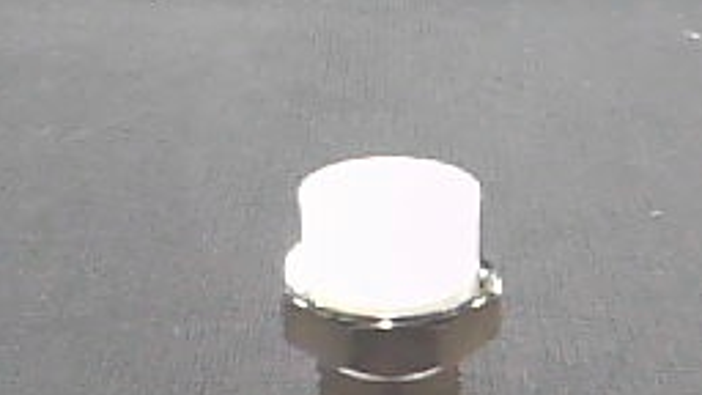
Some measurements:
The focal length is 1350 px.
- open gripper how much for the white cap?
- 38 mm
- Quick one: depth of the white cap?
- 281 mm
